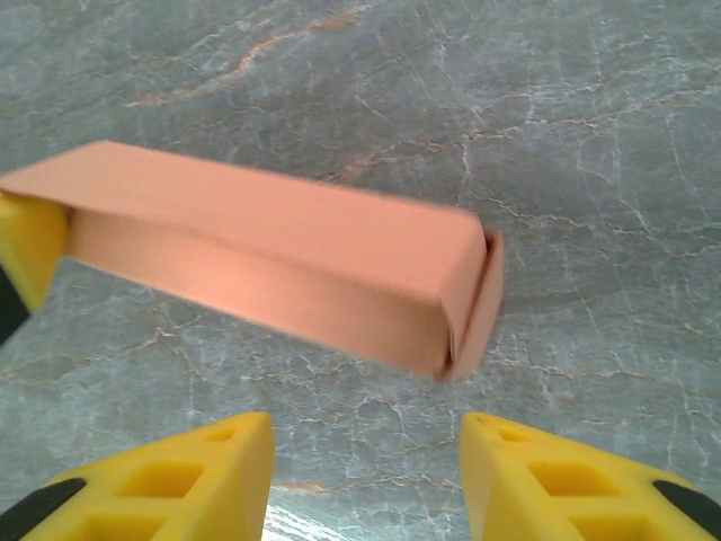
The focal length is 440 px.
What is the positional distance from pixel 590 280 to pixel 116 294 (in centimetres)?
27.5

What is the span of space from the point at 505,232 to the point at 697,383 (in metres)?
0.101

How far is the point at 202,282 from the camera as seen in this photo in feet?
0.476

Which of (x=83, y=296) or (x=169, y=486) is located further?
(x=83, y=296)

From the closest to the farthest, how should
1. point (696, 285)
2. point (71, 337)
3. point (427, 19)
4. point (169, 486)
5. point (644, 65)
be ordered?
point (169, 486) < point (696, 285) < point (644, 65) < point (427, 19) < point (71, 337)

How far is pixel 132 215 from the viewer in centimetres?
12.9

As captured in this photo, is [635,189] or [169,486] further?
[635,189]

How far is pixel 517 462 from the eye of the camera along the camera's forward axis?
69 millimetres

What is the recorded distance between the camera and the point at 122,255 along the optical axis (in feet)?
0.487

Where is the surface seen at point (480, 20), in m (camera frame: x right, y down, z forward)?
(0.064, -0.136, 0.241)

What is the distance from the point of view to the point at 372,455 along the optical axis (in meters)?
0.212

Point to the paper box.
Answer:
(270, 259)

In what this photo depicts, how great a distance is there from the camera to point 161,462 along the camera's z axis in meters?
0.071

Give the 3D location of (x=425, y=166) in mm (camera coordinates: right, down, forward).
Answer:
(32, -53, 234)

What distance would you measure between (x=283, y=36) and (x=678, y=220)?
24.6 cm

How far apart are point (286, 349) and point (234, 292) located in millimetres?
101

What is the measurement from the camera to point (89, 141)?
1.039 feet

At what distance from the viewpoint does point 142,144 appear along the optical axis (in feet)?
0.983
